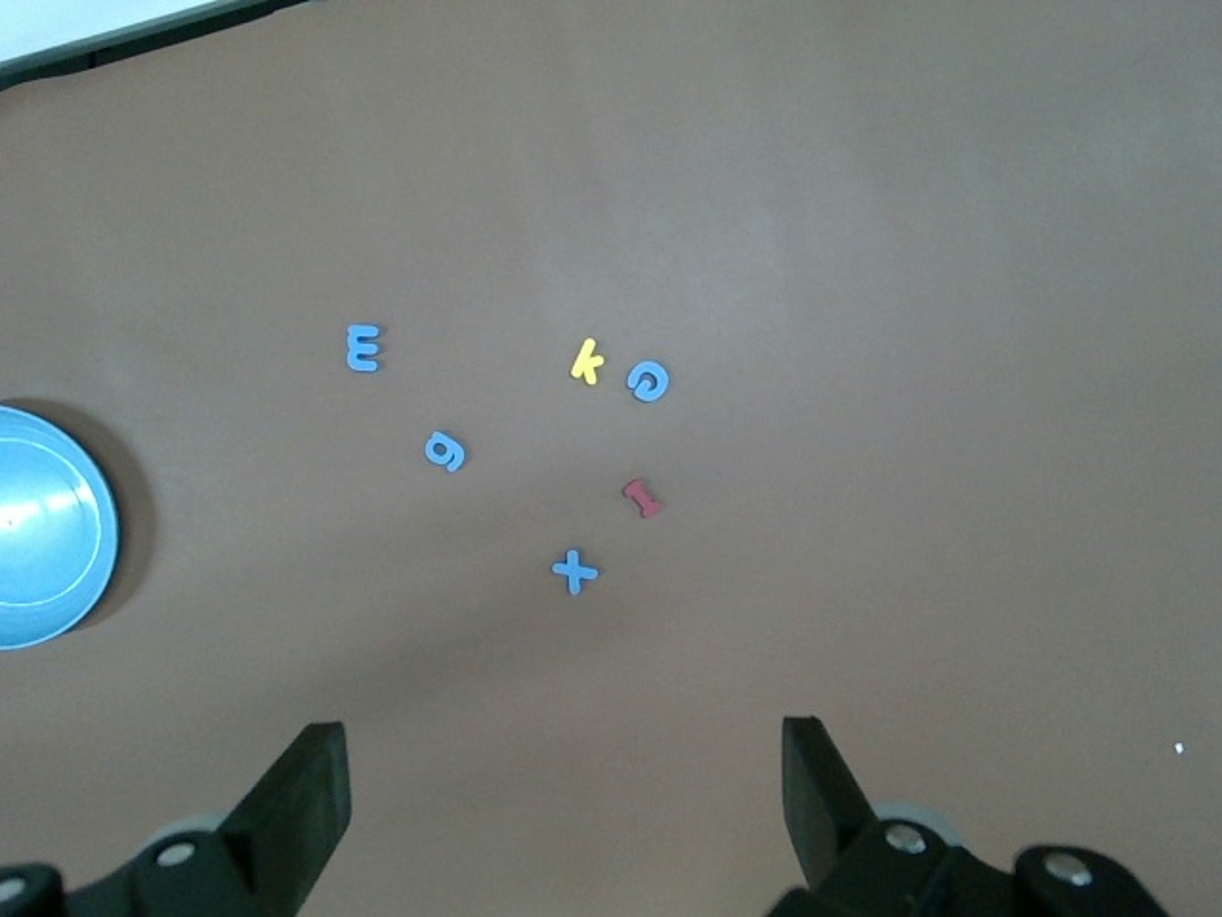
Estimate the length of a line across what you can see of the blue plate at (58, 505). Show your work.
Physical size ≈ 16.6 cm
Edge pixels: (59, 430), (59, 635)
Apparent size = 635 − 430 = 205 px
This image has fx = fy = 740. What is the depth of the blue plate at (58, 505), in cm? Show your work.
Distance from the camera = focal length × physical size ÷ apparent size = 740 × 16.6 ÷ 205 = 59.9 cm
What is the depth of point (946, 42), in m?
0.586
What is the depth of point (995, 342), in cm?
61.3
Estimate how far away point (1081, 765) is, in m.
0.656
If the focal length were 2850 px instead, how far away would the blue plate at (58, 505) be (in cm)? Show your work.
Distance from the camera = focal length × physical size ÷ apparent size = 2850 × 16.6 ÷ 205 = 230.8 cm
